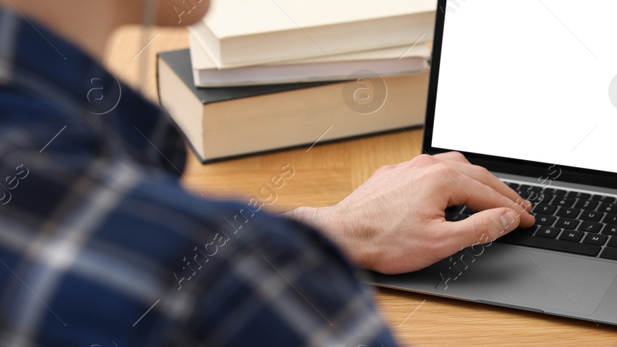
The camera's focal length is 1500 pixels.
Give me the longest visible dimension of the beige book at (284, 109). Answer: Approx. 0.24 meters
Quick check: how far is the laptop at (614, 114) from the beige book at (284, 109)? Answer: Approx. 0.31 meters
